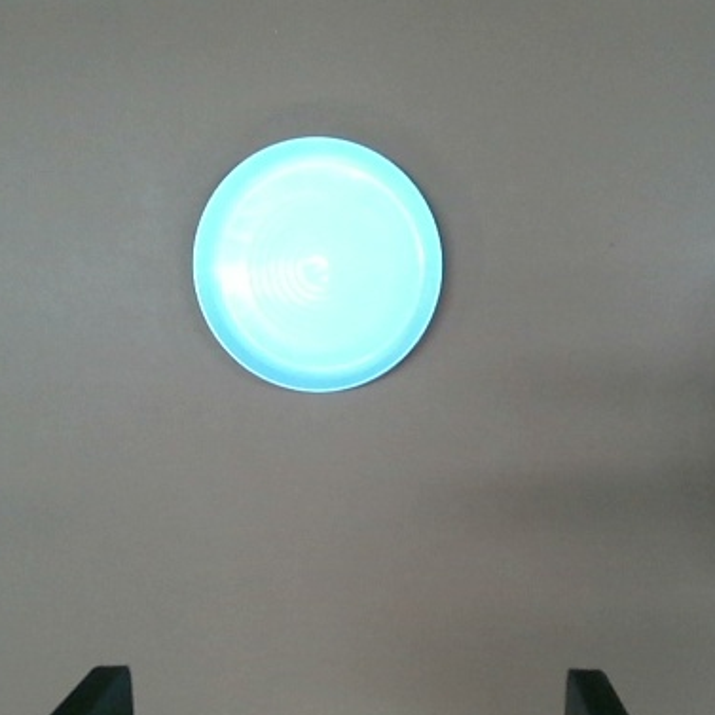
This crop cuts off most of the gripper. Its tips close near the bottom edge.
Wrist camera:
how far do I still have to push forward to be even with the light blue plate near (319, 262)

16.1 in

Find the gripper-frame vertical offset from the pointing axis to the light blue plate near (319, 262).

up: 6.1 in

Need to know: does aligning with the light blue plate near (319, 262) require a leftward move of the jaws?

yes

